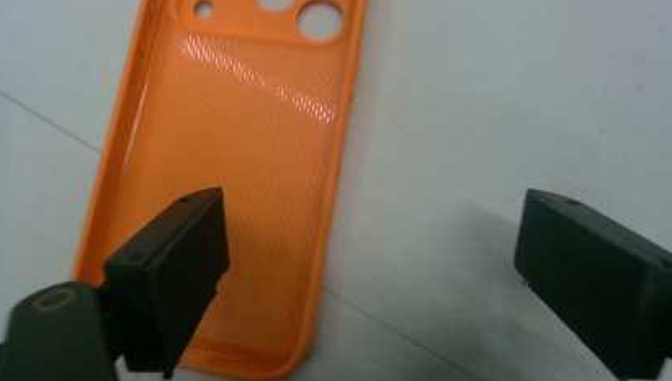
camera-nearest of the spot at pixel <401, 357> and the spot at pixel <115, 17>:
the spot at pixel <401, 357>
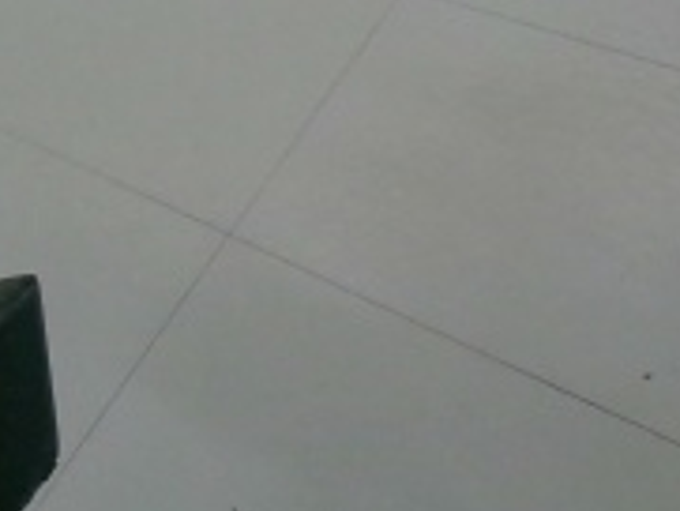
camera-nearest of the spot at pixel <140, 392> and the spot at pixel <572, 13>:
the spot at pixel <140, 392>
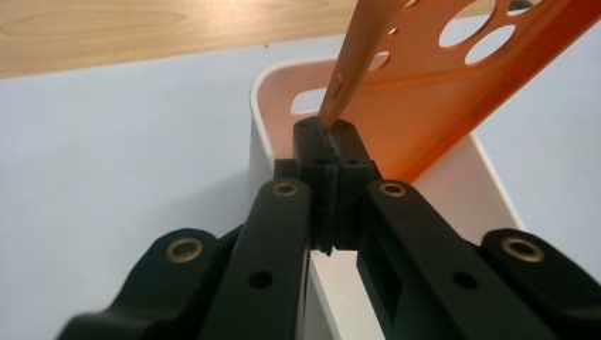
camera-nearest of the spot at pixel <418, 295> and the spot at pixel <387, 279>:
the spot at pixel <418, 295>
